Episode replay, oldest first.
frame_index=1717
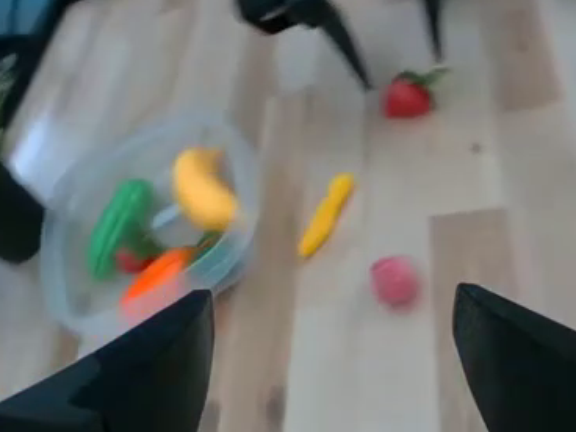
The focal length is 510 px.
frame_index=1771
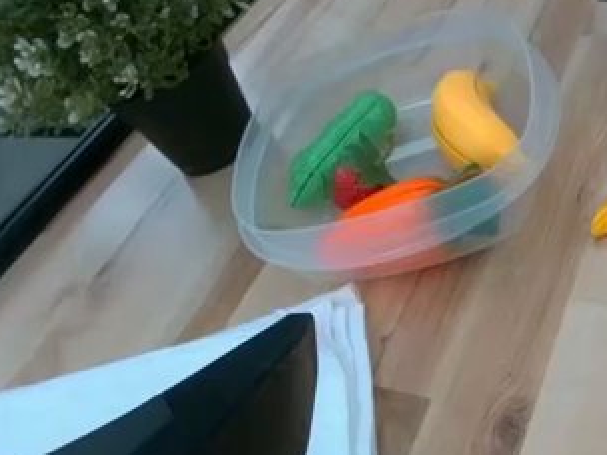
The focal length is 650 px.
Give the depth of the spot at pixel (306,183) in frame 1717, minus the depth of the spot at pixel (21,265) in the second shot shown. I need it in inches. -4.9 inches.
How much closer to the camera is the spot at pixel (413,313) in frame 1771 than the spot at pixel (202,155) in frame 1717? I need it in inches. 3.5 inches.
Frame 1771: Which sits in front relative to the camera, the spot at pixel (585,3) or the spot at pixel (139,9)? The spot at pixel (139,9).
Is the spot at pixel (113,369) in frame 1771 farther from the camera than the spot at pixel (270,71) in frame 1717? No.
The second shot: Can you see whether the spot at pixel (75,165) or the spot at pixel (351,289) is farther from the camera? The spot at pixel (75,165).
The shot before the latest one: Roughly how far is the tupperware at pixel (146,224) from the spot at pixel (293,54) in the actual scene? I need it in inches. 8.3 inches.
